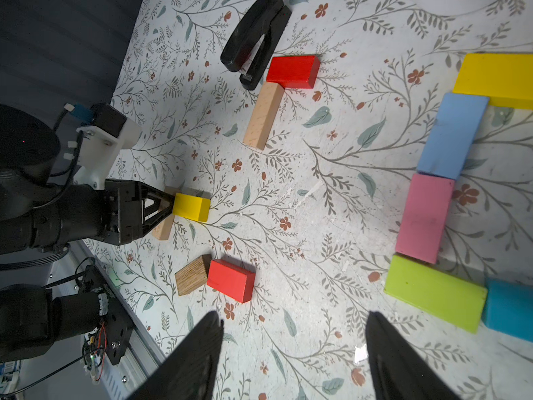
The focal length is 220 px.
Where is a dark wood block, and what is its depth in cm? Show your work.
Position in the image: (193, 275)
Endpoints: (188, 263), (201, 286)
Apparent size = √((201 - 188)² + (286 - 263)²) = 26 px
Physical size ≈ 3.4 cm
Depth = focal length · physical size / apparent size = 220 · 3.4 / 26 = 28.8 cm
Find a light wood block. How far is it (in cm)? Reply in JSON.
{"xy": [264, 116], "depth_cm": 26.6}
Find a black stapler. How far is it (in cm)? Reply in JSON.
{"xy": [253, 37], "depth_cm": 26.5}
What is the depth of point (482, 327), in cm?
15.8
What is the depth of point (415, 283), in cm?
16.9
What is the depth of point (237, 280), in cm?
25.1
